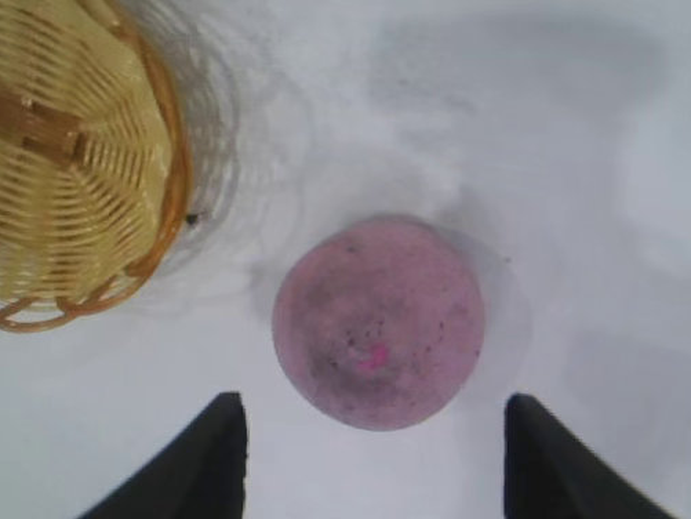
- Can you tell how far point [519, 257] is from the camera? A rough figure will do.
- approximately 22 centimetres
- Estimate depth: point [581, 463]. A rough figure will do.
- approximately 10 centimetres
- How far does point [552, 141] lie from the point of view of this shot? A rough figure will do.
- approximately 21 centimetres
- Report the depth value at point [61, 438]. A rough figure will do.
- approximately 27 centimetres
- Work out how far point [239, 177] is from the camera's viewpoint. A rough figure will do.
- approximately 23 centimetres
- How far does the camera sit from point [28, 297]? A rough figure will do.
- approximately 22 centimetres
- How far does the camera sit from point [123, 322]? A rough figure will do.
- approximately 25 centimetres
